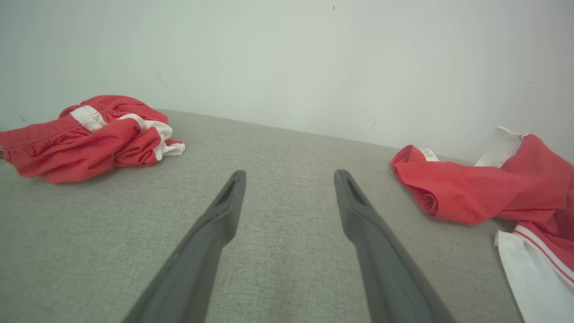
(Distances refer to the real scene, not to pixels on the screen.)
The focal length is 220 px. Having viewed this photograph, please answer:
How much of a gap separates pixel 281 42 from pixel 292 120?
19.1cm

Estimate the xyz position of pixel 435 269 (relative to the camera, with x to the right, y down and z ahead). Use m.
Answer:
(0.148, 0.098, 0.210)

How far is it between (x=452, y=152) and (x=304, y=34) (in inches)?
21.40

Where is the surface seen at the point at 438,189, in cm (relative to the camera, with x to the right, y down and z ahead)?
(18.3, 2.2, 25.6)

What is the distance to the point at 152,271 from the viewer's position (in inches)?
6.64

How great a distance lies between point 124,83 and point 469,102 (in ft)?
3.020

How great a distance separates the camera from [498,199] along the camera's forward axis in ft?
0.802

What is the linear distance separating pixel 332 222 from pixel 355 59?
0.450 m

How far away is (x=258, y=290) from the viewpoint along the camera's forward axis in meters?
0.171

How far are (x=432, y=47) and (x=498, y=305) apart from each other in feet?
1.796

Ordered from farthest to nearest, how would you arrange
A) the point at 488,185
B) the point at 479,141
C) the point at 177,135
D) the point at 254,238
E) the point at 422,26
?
1. the point at 479,141
2. the point at 422,26
3. the point at 177,135
4. the point at 488,185
5. the point at 254,238

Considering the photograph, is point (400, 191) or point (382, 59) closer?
point (400, 191)

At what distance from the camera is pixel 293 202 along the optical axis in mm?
251

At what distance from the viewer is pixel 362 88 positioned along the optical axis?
1.814 ft

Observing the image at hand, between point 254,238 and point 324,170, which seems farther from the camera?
point 324,170

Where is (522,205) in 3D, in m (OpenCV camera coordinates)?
(0.292, 0.043, 0.251)

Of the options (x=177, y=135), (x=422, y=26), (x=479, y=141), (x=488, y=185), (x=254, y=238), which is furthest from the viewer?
(x=479, y=141)

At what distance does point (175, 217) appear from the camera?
211mm

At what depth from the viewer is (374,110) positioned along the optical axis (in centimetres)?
58.1

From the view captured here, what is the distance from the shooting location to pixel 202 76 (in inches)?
21.40

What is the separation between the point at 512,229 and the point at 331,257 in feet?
0.897

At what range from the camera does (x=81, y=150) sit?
0.218 m

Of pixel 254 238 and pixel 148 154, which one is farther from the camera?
pixel 148 154
